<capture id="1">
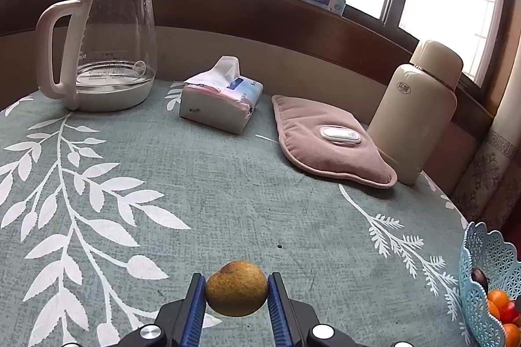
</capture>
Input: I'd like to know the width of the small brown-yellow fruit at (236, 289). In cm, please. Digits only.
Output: 2.7
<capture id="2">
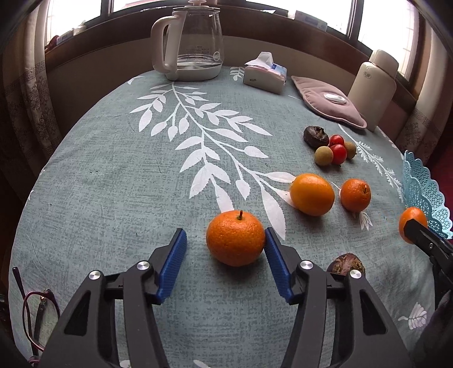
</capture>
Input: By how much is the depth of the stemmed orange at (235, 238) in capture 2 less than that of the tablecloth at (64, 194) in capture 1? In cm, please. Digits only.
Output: 9.8
